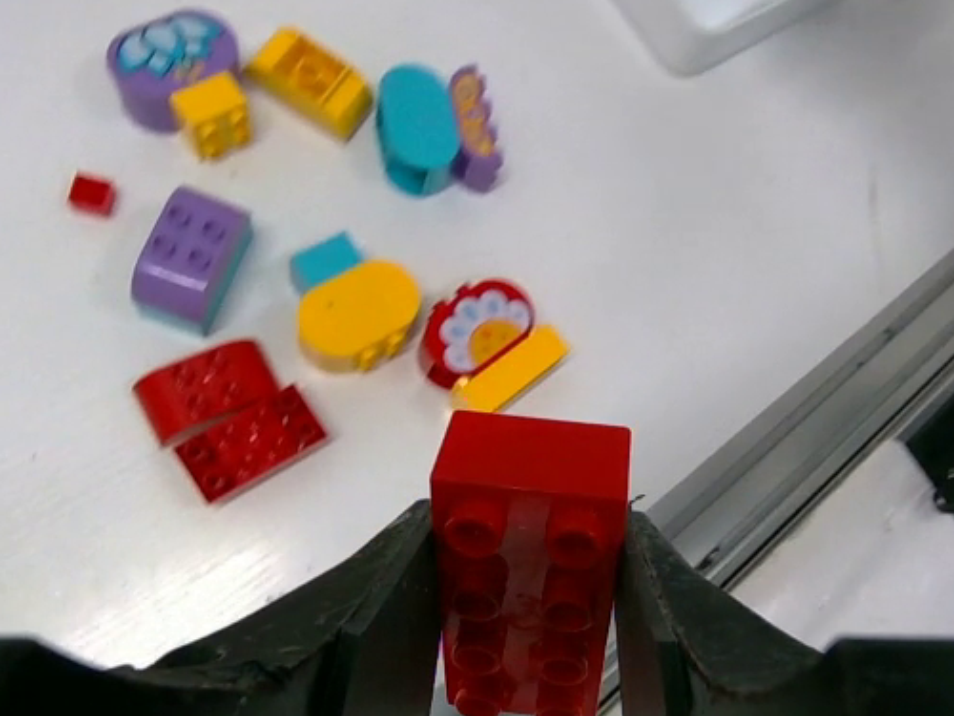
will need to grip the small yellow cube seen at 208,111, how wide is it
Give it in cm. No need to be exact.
3
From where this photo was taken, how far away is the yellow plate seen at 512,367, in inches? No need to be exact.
15
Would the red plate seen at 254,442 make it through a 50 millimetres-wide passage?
Yes
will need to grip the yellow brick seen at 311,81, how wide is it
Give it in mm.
38
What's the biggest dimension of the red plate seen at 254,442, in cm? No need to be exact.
6
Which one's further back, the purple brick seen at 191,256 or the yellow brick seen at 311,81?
yellow brick
